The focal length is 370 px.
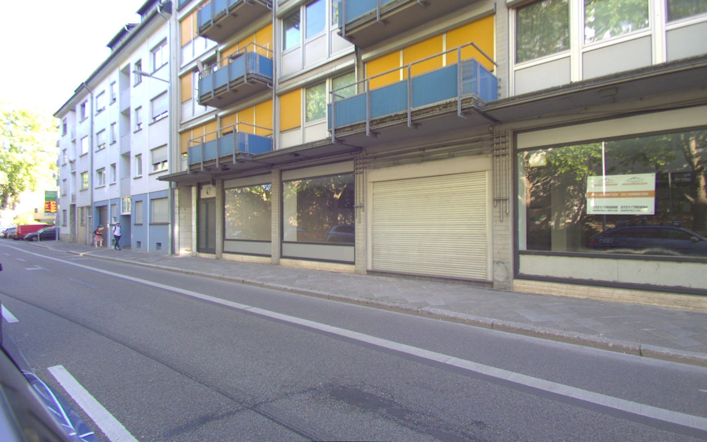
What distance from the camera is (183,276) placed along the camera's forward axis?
40.3ft

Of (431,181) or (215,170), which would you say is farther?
(215,170)

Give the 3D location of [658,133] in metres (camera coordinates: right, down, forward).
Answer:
(5.37, -1.45, 6.35)

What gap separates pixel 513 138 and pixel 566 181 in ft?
17.0

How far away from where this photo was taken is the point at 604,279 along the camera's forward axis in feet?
22.4

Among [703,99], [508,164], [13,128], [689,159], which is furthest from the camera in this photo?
[13,128]

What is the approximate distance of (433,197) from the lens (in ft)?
29.8

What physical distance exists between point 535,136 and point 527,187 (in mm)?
1182

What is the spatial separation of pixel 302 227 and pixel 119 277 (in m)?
9.05

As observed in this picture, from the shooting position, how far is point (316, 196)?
19991 millimetres

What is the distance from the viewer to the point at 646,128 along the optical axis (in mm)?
6390

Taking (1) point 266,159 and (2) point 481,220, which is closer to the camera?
(2) point 481,220

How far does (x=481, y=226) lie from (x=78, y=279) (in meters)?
11.9

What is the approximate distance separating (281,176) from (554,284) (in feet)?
30.0

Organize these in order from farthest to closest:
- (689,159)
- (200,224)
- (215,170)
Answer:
(200,224), (215,170), (689,159)

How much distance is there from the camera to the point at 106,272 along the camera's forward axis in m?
13.5

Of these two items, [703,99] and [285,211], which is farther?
[285,211]

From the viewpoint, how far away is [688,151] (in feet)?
26.6

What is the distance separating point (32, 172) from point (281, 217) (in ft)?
290

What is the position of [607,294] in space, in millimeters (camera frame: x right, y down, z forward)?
(4764, 1326, 6741)

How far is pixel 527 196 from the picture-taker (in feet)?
26.9

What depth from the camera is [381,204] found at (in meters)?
10.2

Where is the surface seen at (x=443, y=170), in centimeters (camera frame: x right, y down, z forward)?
(232, -116, 894)
